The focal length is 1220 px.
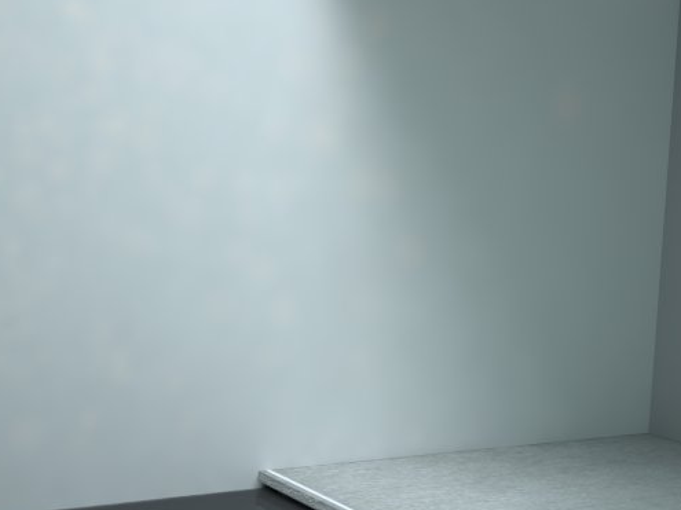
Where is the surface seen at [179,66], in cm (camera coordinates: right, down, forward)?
(-54, -63, 408)

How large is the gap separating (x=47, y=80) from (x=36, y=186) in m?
0.33

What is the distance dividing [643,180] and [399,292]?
1391 mm

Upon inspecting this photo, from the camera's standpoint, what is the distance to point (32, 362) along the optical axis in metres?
3.92

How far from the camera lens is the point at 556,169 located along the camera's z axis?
5.06 meters

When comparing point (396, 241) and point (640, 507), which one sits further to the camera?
point (396, 241)

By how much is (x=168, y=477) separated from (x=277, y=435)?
0.43 m

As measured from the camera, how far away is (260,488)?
14.5ft

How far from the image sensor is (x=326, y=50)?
4.38 meters

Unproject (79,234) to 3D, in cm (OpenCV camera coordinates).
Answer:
(-83, -7, 396)

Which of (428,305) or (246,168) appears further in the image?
(428,305)

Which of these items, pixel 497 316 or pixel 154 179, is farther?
pixel 497 316

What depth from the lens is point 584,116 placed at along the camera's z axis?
512 cm

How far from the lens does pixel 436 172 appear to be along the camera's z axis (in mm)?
4712

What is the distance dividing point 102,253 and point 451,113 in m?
1.50

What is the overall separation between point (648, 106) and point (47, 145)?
8.95 ft

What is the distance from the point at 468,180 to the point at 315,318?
33.7 inches

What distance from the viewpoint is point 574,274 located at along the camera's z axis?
17.0ft

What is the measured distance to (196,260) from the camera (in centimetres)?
419

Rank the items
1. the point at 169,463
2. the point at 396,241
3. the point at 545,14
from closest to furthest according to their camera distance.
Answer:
the point at 169,463 → the point at 396,241 → the point at 545,14

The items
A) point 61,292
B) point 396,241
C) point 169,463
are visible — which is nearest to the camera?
point 61,292

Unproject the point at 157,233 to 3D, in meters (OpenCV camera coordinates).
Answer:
(-0.60, -0.08, 4.10)

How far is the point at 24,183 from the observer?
384cm
